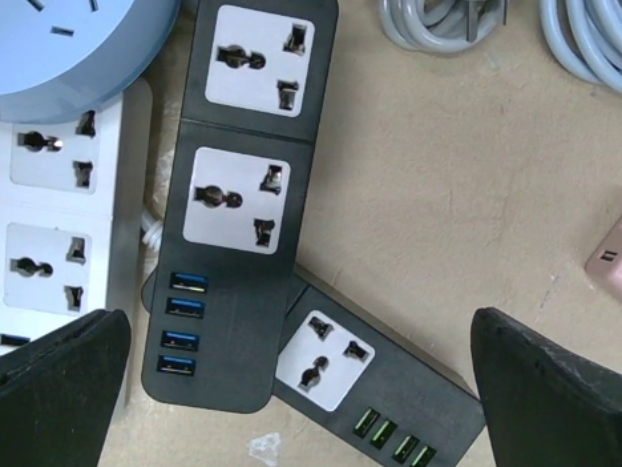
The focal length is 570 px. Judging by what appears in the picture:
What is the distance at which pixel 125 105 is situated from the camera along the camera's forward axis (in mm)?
218

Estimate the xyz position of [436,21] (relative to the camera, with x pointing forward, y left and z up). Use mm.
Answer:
(250, -56, 94)

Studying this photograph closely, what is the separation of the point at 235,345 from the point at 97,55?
110mm

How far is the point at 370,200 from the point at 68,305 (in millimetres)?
138

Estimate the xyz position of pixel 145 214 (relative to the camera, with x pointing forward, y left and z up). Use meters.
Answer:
(0.253, 0.073, 0.008)

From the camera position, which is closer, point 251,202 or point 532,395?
point 532,395

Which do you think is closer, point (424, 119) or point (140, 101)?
point (140, 101)

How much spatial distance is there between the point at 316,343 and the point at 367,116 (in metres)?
0.106

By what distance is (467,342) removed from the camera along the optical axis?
11.00 inches

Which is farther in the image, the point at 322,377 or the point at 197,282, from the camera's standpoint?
the point at 322,377

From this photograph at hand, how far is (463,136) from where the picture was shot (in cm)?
26.8

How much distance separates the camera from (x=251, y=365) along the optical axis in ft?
0.696

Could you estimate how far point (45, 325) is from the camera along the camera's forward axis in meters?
0.231

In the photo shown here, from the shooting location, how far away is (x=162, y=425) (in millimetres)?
276

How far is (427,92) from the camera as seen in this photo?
265 millimetres

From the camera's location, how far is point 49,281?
0.747ft

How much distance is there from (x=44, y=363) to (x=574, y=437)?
0.092 metres
